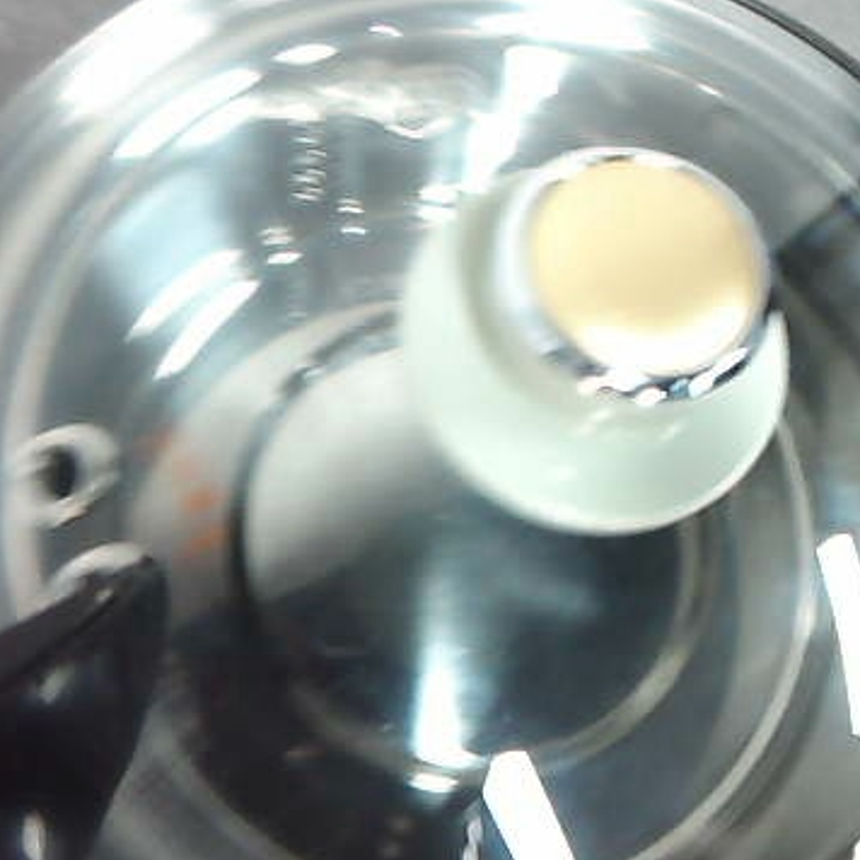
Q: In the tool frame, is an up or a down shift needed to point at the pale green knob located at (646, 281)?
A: up
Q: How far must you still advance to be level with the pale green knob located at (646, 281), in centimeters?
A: 5.0
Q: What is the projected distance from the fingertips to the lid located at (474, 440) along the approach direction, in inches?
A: 1.9
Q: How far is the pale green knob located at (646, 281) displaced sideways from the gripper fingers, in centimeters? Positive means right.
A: +1.7
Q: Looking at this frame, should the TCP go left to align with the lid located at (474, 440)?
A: yes
